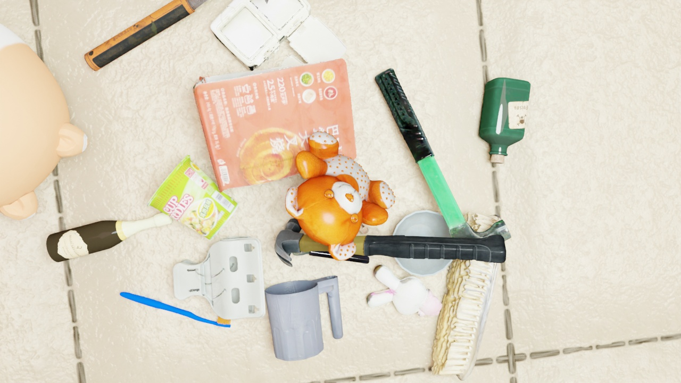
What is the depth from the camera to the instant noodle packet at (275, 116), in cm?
73.0
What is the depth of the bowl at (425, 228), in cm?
79.4
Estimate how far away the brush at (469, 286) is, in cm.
78.0
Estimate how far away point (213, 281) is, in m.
0.73
